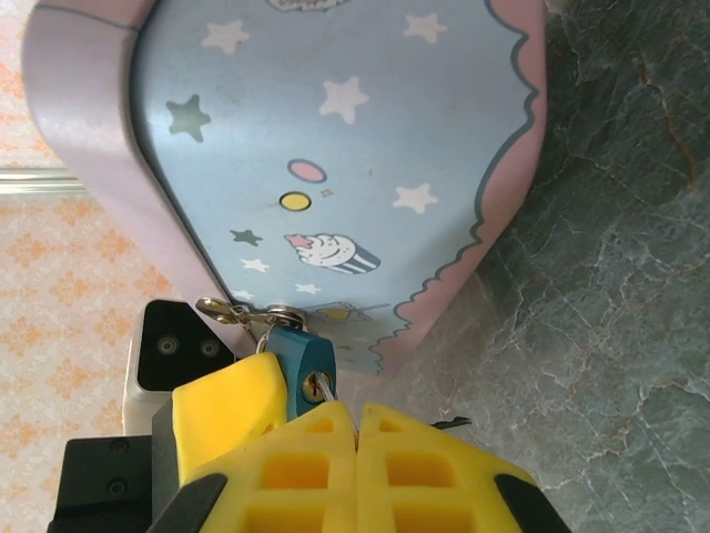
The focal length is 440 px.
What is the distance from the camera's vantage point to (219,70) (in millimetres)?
61

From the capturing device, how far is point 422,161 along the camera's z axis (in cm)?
6.6

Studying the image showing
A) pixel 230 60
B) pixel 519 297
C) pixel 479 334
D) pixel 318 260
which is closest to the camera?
pixel 230 60

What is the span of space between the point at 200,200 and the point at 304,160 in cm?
2.3

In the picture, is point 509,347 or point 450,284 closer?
point 450,284

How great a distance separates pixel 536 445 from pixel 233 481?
15.2 cm

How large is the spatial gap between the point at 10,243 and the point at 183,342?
0.70 meters

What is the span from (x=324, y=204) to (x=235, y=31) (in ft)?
0.10

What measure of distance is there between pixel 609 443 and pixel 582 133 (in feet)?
0.34

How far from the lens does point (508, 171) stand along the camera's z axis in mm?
67

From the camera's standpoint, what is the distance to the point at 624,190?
13.1 cm

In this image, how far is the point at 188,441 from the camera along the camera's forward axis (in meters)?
0.11

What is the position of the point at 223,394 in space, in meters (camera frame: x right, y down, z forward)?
(-0.036, 0.035, 0.116)

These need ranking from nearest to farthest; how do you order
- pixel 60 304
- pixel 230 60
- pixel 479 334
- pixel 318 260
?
pixel 230 60
pixel 318 260
pixel 479 334
pixel 60 304

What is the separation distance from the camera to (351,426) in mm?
80

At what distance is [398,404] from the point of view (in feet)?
1.02

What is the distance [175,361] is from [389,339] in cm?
10.1

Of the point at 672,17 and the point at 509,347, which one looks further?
the point at 509,347

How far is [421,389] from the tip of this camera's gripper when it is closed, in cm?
19.1

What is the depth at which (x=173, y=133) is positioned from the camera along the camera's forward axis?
0.07 metres

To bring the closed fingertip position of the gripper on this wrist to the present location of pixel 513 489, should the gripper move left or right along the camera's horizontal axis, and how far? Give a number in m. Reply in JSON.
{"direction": "right", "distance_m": 0.021}

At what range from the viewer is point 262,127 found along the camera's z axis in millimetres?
64

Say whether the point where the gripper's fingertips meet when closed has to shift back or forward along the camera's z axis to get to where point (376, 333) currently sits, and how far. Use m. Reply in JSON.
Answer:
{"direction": "forward", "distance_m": 0.041}

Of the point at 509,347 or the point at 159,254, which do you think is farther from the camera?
the point at 509,347

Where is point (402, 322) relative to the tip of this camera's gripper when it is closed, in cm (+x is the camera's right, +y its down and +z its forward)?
(1.2, -1.8, 3.0)

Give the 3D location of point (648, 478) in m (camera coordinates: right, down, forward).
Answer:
(0.087, 0.065, 0.130)

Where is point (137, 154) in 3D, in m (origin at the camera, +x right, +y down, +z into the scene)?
(-0.035, -0.017, 0.067)
